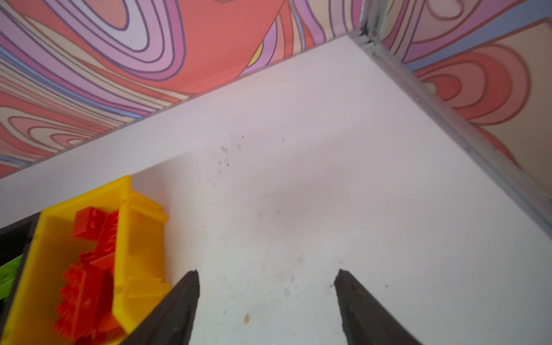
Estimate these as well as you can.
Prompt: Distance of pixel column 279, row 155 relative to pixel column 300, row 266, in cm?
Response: 14.9 cm

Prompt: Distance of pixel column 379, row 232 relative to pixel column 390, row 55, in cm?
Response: 36.7 cm

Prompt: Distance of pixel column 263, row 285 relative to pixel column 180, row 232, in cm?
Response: 13.8 cm

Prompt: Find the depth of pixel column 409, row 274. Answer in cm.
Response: 20.1 cm

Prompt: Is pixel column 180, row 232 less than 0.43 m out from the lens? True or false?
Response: true

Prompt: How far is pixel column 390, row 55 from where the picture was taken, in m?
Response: 0.403 m

